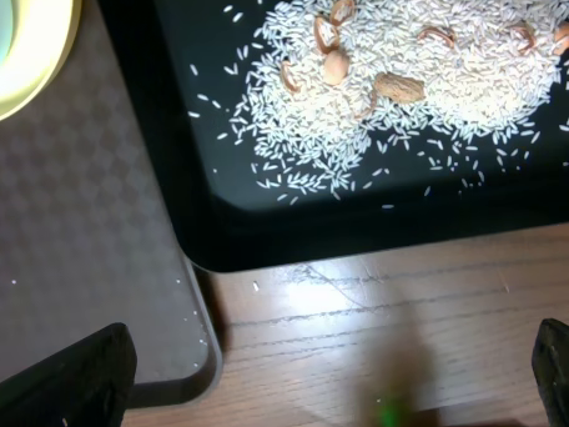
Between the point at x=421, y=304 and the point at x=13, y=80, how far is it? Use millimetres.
289 millimetres.
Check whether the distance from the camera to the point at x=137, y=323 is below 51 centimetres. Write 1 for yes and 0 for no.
1
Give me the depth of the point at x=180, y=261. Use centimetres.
28.4 centimetres.
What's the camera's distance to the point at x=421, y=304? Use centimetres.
26.7 centimetres.
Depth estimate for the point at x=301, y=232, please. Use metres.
0.255 metres.
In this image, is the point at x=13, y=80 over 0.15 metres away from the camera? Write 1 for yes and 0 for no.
1
